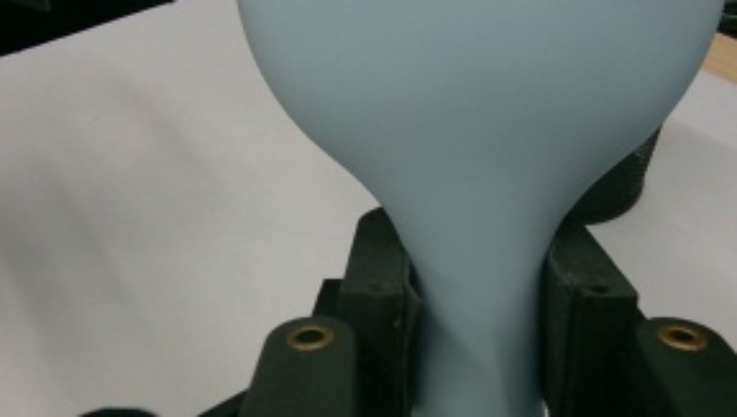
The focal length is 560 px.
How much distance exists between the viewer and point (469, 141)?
61 millimetres

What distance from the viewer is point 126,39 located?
468 millimetres

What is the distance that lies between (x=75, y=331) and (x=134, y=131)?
0.153 m

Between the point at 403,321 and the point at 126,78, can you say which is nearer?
the point at 403,321

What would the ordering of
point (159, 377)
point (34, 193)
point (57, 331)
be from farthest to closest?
1. point (34, 193)
2. point (57, 331)
3. point (159, 377)

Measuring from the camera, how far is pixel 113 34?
18.75 inches

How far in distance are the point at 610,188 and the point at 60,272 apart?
283 mm

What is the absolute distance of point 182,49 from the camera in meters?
0.448

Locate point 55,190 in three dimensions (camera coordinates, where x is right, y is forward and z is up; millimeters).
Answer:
(-182, 342, 10)

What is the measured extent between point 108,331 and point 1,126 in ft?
0.688

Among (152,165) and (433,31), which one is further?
(152,165)

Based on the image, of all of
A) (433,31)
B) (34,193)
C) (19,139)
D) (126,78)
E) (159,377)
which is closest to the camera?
(433,31)

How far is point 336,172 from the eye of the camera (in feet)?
1.088

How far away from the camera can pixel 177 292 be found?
11.00 inches

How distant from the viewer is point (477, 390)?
0.076m

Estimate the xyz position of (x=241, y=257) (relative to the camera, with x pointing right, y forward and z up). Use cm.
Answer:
(-6.4, 29.2, -2.5)

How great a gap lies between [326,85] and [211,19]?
0.462m

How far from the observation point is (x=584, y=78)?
0.060 meters

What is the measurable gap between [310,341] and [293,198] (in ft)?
0.823

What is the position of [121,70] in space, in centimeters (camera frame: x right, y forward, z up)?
(-18.3, 43.4, 10.3)

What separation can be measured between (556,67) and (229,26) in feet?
1.483

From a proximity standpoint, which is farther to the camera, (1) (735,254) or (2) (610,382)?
(1) (735,254)

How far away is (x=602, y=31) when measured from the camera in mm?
58
